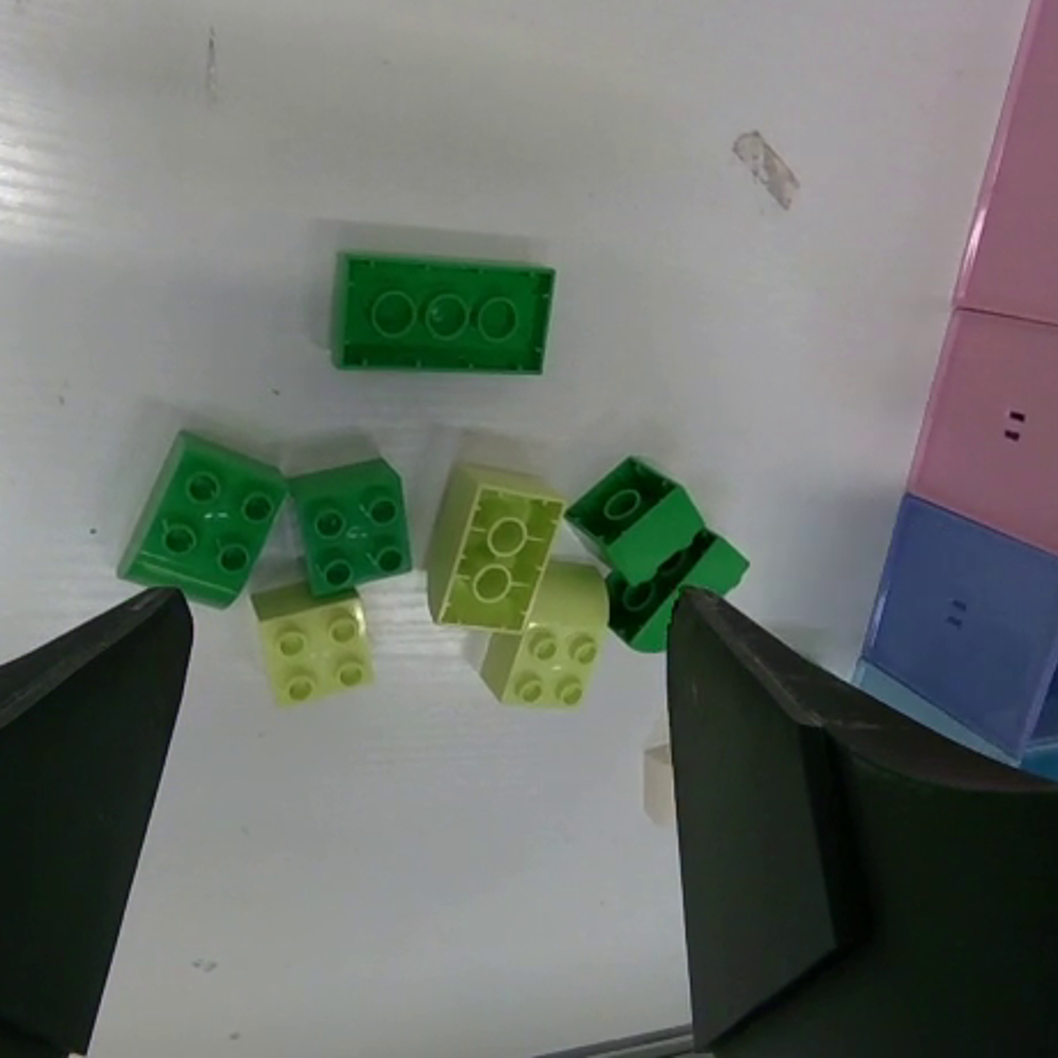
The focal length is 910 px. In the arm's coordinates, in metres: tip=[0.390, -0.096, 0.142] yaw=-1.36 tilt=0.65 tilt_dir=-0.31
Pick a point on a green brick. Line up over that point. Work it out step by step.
Green brick: pixel (410, 311)
Where the gripper would land: (258, 435)
Error right in the picture: about 0.043 m
Error up in the picture: about 0.036 m
Picture right, in the arm's axes = (cos(yaw), sin(yaw)) = (cos(-1.36), sin(-1.36)) = (0.209, -0.978)
Picture up, in the arm's axes = (-sin(yaw), cos(yaw)) = (0.978, 0.209)
Move = error right * picture right + error up * picture up = 0.043 * (0.209, -0.978) + 0.036 * (0.978, 0.209) = (0.044, -0.035) m
Target = tip + move = (0.390, -0.096) + (0.044, -0.035) = (0.434, -0.131) m
Length of the move = sqrt(0.044^2 + (-0.035)^2) = 0.056 m
Lined up before the move (within 0.02 m)? 0.056 >= 0.02, so no
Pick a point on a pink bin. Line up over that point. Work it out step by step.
Pink bin: pixel (1043, 447)
Where the gripper would land: (258, 435)
Error right in the picture: about 0.257 m
Error up in the picture: about -0.012 m
Picture right, in the arm's axes = (cos(yaw), sin(yaw)) = (cos(-1.36), sin(-1.36)) = (0.209, -0.978)
Picture up, in the arm's axes = (-sin(yaw), cos(yaw)) = (0.978, 0.209)
Move = error right * picture right + error up * picture up = 0.257 * (0.209, -0.978) + (-0.012) * (0.978, 0.209) = (0.042, -0.254) m
Target = tip + move = (0.390, -0.096) + (0.042, -0.254) = (0.432, -0.350) m
Length of the move = sqrt(0.042^2 + (-0.254)^2) = 0.257 m
Lined up before the move (within 0.02 m)? 0.257 >= 0.02, so no
